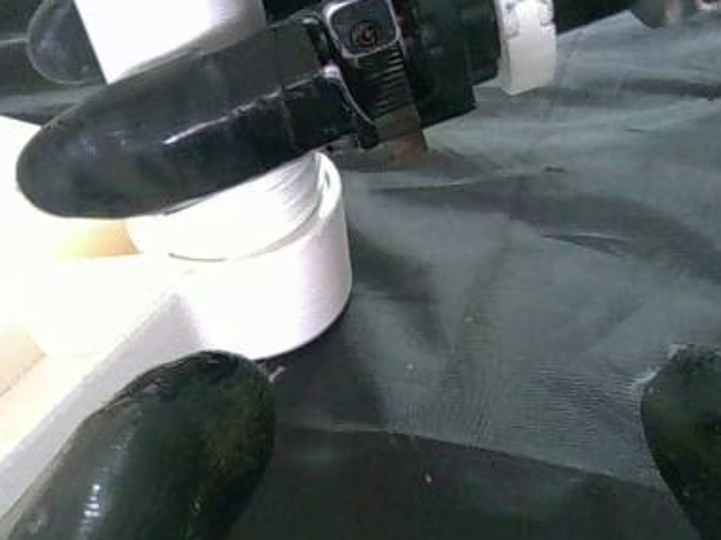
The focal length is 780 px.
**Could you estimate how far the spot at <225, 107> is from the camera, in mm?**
Approx. 133 mm

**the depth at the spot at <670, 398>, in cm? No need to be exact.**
Approx. 9 cm

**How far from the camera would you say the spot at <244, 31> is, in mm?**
Approx. 145 mm

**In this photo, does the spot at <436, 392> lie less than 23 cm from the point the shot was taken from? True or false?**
True

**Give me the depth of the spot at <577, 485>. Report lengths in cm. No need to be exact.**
Approx. 13 cm

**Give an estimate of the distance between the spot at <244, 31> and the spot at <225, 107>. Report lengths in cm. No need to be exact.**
Approx. 2 cm

